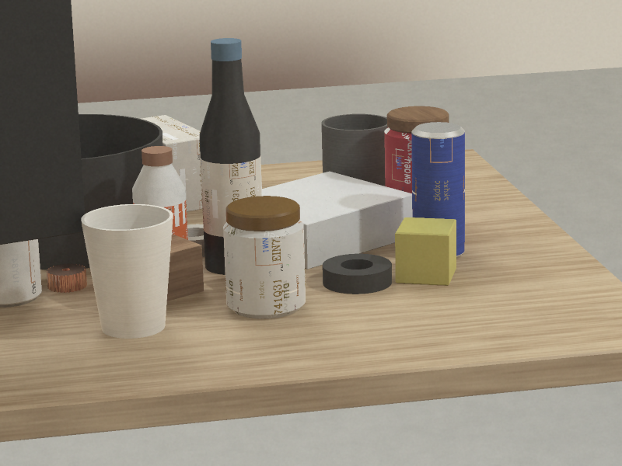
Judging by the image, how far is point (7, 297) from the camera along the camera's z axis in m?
1.702

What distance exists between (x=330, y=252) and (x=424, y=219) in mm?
106

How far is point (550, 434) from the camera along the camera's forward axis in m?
3.506

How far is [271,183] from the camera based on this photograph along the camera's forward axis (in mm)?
2102

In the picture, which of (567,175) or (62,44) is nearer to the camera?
(62,44)

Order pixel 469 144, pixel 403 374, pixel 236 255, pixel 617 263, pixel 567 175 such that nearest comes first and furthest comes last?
pixel 403 374
pixel 236 255
pixel 617 263
pixel 567 175
pixel 469 144

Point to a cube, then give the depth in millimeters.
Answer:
(425,251), 1730 millimeters

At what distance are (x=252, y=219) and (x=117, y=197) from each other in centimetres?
23.0

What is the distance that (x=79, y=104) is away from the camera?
634.3cm

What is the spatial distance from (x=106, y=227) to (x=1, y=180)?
0.112 meters

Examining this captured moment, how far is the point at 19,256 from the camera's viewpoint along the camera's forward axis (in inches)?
66.75

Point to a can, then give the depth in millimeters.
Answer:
[439,175], 1778 millimeters

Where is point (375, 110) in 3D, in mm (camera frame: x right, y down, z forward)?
(223, -420, 6142)

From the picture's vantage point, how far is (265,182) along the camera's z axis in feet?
6.910

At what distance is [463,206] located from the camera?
5.917ft

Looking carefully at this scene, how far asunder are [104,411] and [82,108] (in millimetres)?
4875

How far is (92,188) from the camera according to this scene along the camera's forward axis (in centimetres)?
179.3

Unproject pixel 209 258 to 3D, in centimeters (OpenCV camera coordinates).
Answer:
(-10.2, 2.5, 179.1)

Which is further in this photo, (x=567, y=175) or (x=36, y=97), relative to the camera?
(x=567, y=175)
